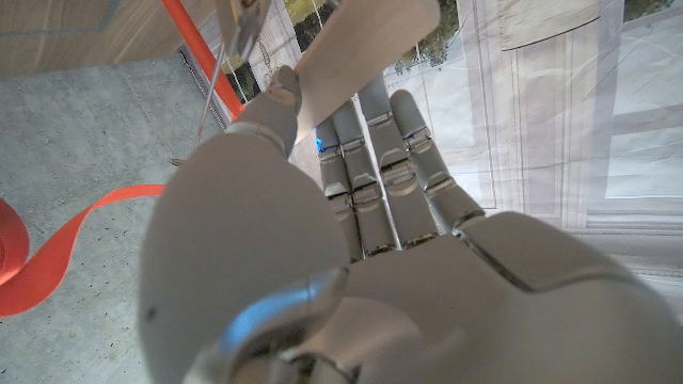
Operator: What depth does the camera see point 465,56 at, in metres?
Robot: About 0.43 metres.
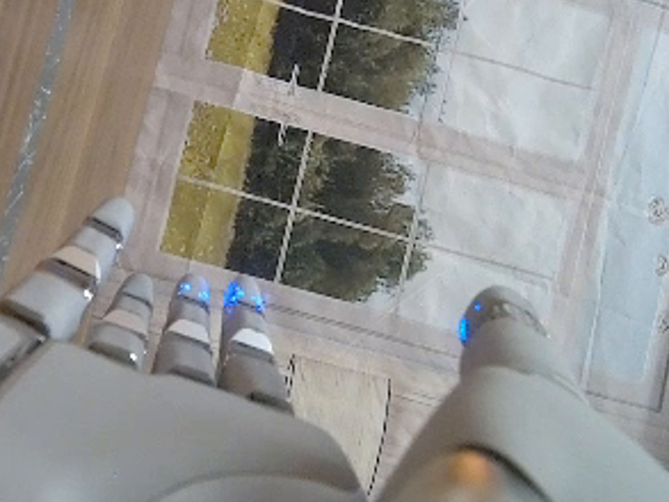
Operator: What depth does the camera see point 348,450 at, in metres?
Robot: About 0.54 metres.
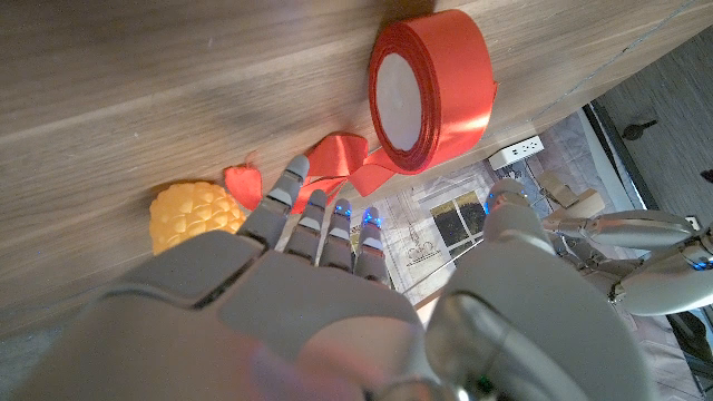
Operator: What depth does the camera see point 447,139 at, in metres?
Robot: About 0.15 metres.
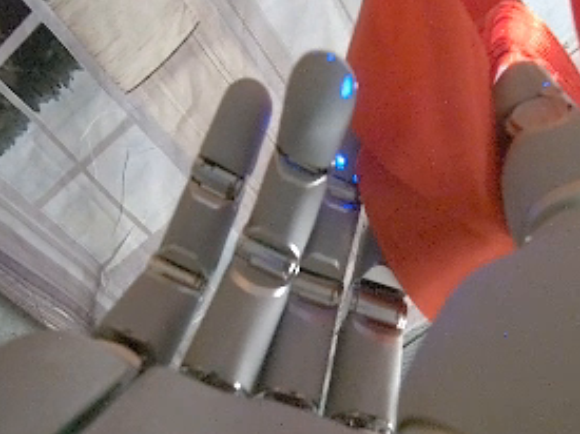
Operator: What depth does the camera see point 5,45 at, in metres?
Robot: About 0.56 metres.
